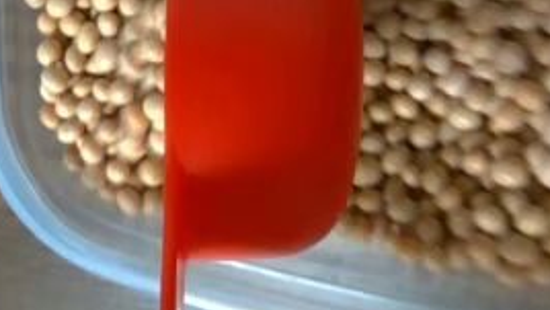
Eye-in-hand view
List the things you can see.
Red scoop, tan beans, clear container, greyish surface
The point at 60,272 vs the red scoop at pixel 259,87, which is nearer the lens?
red scoop at pixel 259,87
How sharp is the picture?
Somewhat blurry
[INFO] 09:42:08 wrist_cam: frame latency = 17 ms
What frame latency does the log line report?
The log line reports a frame latency of 17 ms.
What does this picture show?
A red plastic scoop is held over a clear container filled with small, round, tan beans.
